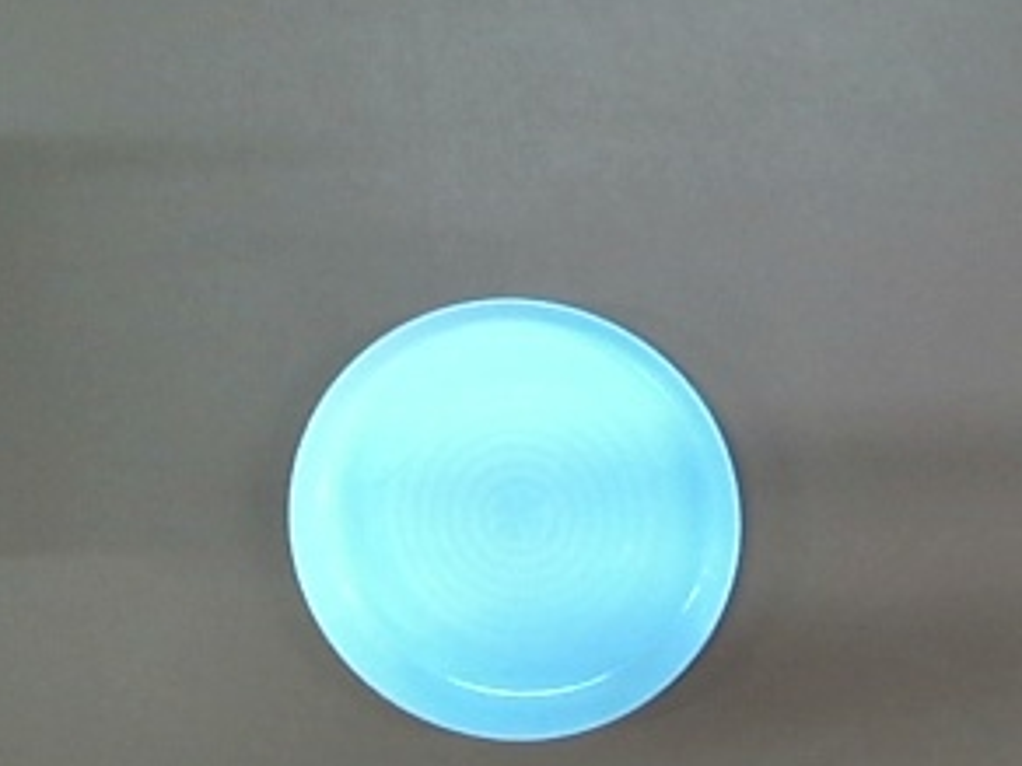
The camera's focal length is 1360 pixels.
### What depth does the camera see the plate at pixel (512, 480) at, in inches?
22.3 in, roughly.

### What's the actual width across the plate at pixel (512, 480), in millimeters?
Roughly 187 mm.

